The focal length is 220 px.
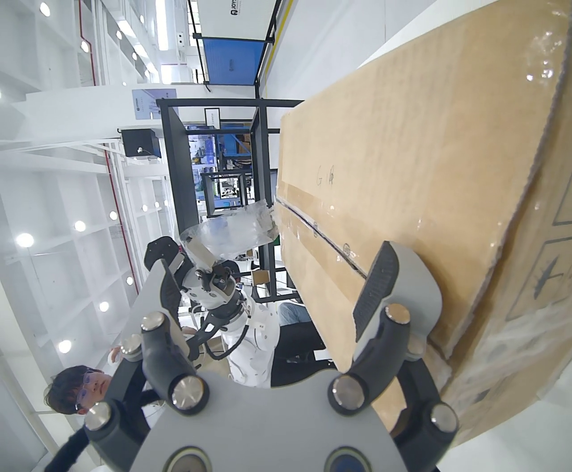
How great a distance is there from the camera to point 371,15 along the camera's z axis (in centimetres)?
107.8

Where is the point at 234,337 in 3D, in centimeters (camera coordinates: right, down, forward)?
(-7.4, 18.0, 39.0)

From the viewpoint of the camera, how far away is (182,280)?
1.093 ft

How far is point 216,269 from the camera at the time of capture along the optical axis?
1.089 feet

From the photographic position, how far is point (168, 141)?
74.7cm

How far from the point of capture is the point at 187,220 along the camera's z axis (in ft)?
2.78

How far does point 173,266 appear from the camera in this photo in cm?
32.6

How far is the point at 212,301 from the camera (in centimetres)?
34.0

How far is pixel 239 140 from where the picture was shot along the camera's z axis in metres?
4.05

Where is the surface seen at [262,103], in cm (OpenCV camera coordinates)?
(-4.9, -50.5, 78.0)

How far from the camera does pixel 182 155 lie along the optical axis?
89.0 cm
